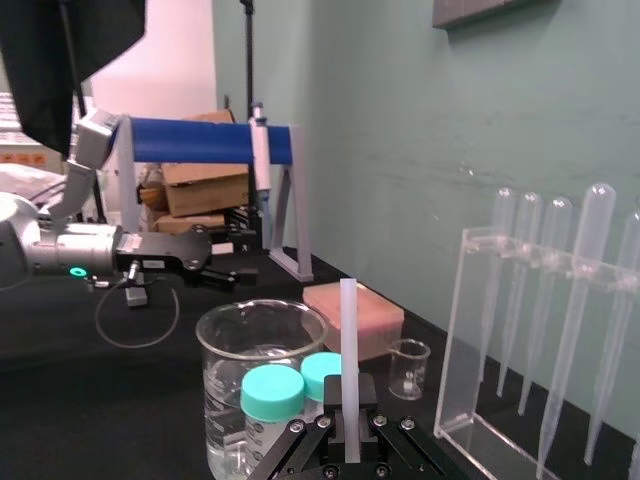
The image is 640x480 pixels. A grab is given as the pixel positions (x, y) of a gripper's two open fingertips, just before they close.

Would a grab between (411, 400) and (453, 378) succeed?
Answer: No

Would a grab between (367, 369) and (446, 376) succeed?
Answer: Yes

